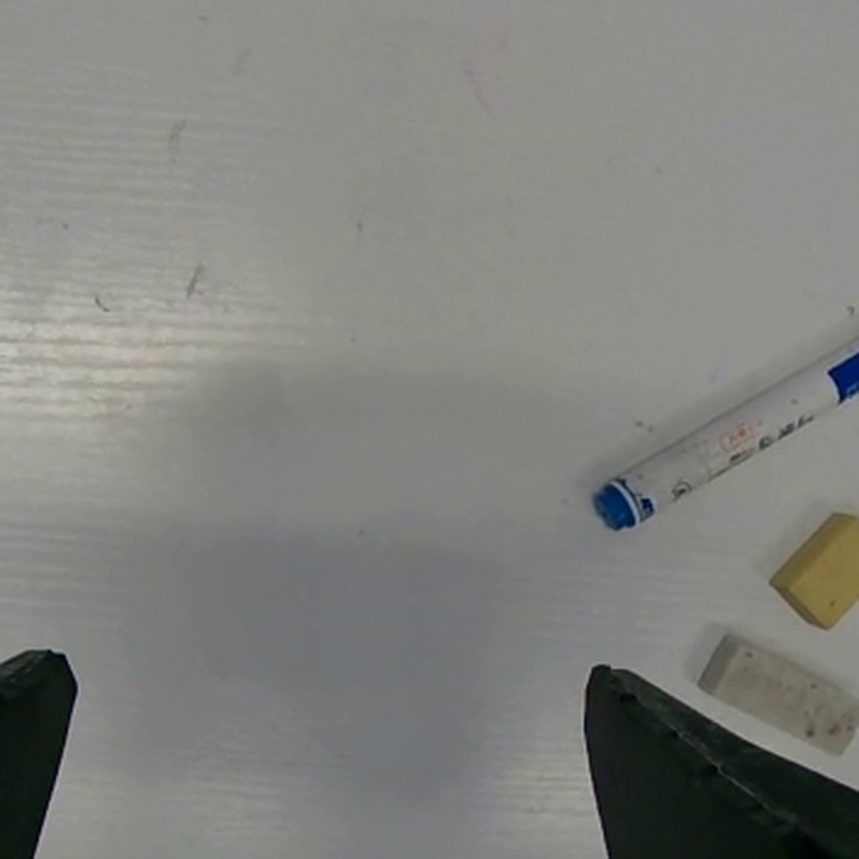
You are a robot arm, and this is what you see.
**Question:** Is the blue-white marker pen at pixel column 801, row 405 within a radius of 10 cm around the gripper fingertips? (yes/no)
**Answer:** no

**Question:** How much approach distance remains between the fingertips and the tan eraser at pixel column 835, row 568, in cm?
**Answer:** 11.5 cm

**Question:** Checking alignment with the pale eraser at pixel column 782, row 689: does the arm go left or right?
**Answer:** right

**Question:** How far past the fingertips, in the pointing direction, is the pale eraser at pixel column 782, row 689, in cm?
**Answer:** 8.8 cm

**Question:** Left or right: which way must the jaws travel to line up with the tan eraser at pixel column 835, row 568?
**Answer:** right

